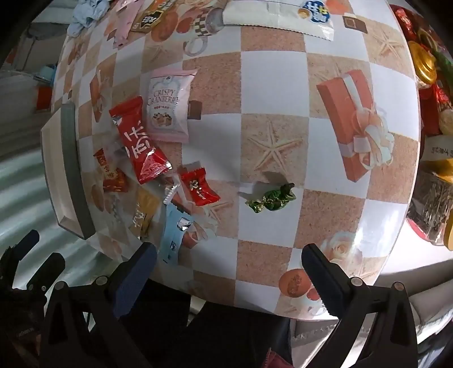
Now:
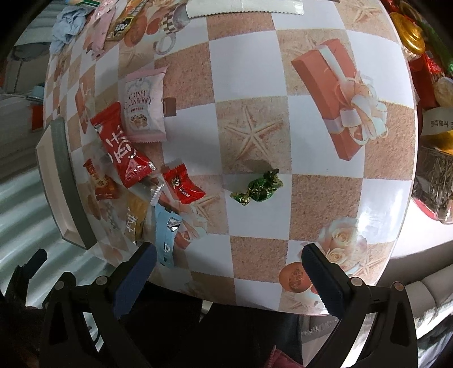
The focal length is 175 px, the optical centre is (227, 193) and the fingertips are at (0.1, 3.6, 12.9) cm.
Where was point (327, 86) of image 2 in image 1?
[345, 113]
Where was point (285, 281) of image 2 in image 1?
[284, 286]
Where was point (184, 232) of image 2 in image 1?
[193, 232]
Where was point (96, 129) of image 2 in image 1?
[115, 121]
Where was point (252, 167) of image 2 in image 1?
[268, 178]
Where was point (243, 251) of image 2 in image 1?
[249, 255]
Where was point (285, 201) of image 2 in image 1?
[294, 212]
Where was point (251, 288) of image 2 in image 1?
[251, 290]
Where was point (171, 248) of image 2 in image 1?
[178, 246]
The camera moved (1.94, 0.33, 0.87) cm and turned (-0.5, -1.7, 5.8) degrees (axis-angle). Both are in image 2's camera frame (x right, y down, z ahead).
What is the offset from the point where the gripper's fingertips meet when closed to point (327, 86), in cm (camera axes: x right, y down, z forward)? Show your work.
Same point in image 1: (345, 113)
Lens distortion: too large to triangulate
Estimated depth ≈ 10.1 cm
Right of the camera ≈ 7.8 cm
Down from the camera ≈ -8.4 cm
Offset = (right, down, depth) − fingertips = (7.8, -8.4, 10.1) − (0.1, 3.6, 12.9) = (7.7, -12.0, -2.8) cm
If I closed now, would that point be between the fingertips? no
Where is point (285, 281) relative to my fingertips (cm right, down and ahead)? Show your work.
Same point in image 1: (284, 286)
Lens distortion: too large to triangulate
Estimated depth ≈ 17.4 cm
Right of the camera ≈ 6.6 cm
Down from the camera ≈ 10.1 cm
Offset = (right, down, depth) − fingertips = (6.6, 10.1, 17.4) − (0.1, 3.6, 12.9) = (6.5, 6.5, 4.5) cm
If I closed now, would that point be between the fingertips? no
